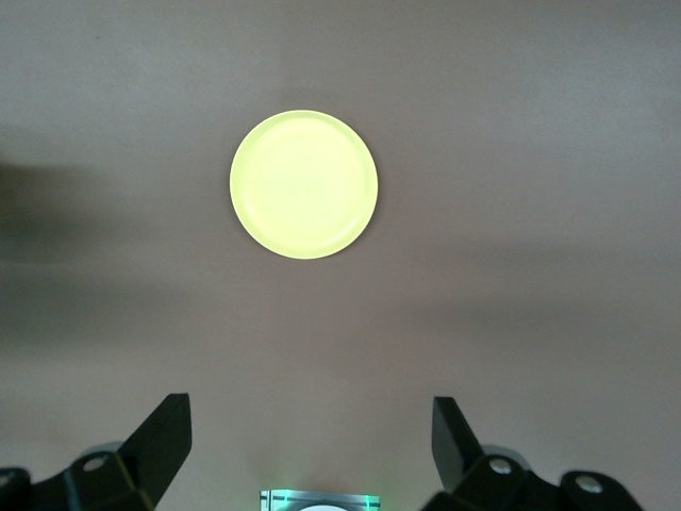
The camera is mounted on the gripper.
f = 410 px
What's the actual width across the yellow plate at pixel (303, 180) in cm?
Answer:
18.5
